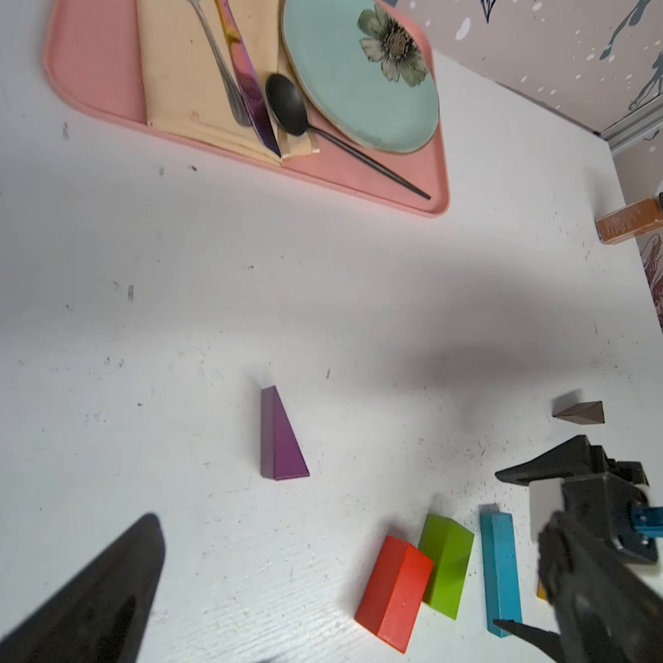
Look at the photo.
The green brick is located 26.7 centimeters from the end effector's fingertips.
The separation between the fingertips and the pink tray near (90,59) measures 35.6 centimeters.
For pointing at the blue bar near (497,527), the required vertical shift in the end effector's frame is down.
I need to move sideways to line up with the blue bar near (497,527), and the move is 13.7 centimeters right.
